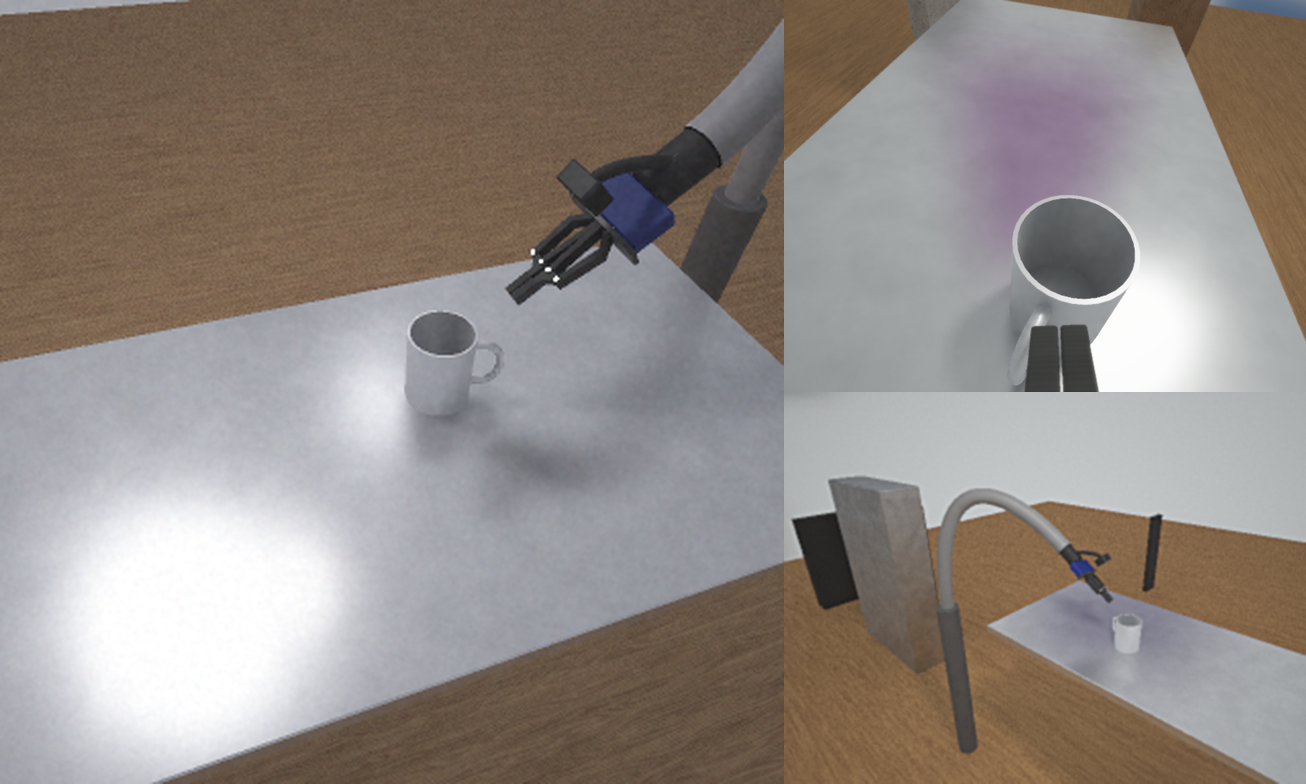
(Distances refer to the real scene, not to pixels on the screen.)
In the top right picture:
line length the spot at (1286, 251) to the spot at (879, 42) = 274.8cm
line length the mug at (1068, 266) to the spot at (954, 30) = 58.1cm
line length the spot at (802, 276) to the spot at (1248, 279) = 40.8cm
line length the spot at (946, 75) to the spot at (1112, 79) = 29.1cm
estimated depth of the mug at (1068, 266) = 28.5cm
